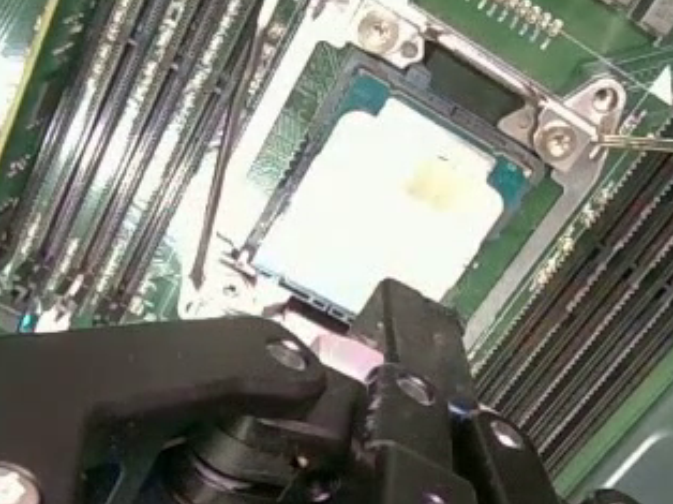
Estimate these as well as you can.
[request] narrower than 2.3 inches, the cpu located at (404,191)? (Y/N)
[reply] Y
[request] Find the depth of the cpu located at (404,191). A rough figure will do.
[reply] Somewhere near 8 inches.
